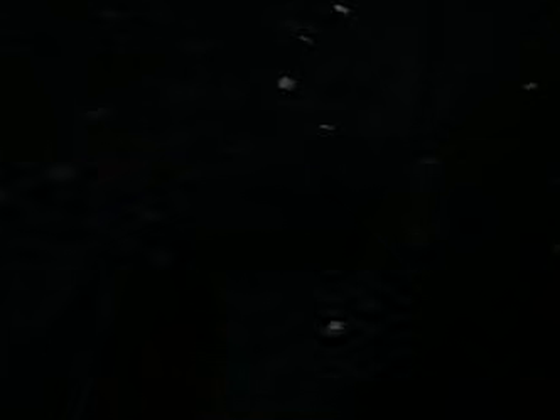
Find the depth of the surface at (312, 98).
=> I'd estimate 5.9 in.
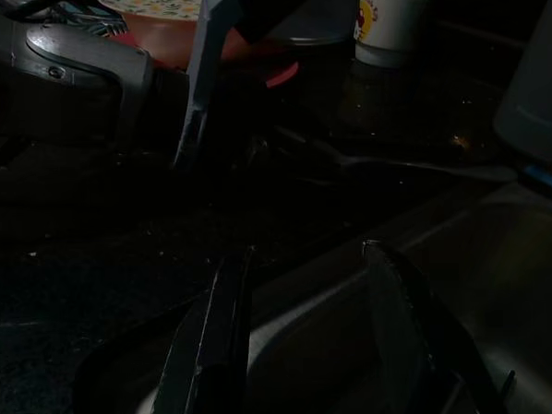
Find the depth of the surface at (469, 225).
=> I'd estimate 12.3 in.
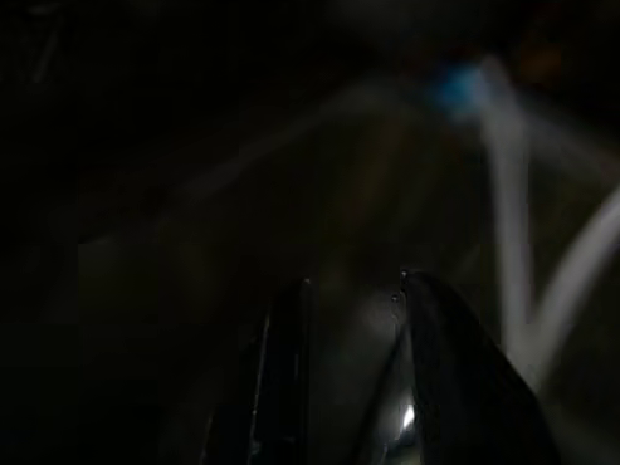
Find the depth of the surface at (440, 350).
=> I'd estimate 3.2 in.
